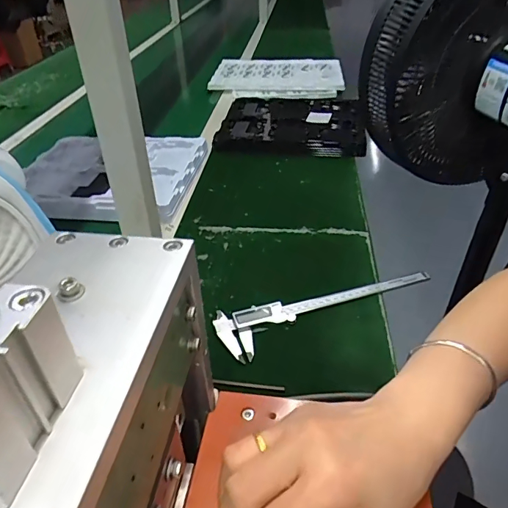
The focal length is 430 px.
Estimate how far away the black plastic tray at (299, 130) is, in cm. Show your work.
Endpoints: (214, 135), (366, 138)
True span: about 34.3 cm
Apparent span = sqrt((366 - 214)^2 + (138 - 135)^2) = 152 px
Depth = focal length * true span / apparent span = 430 * 34.3 / 152 = 97.0 cm
